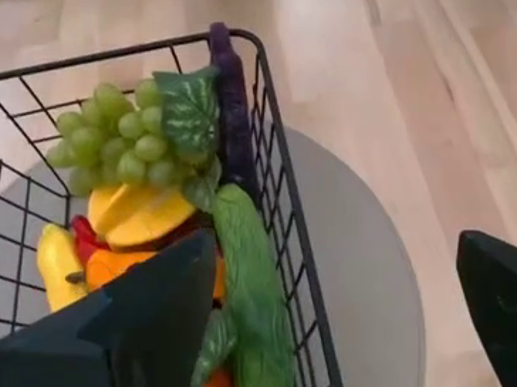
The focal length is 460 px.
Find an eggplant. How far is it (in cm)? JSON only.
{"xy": [233, 105], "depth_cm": 31.1}
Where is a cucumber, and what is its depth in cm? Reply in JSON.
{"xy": [252, 294], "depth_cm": 26.1}
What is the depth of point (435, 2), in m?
0.483
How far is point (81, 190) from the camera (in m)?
0.327
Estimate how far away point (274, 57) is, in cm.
45.8
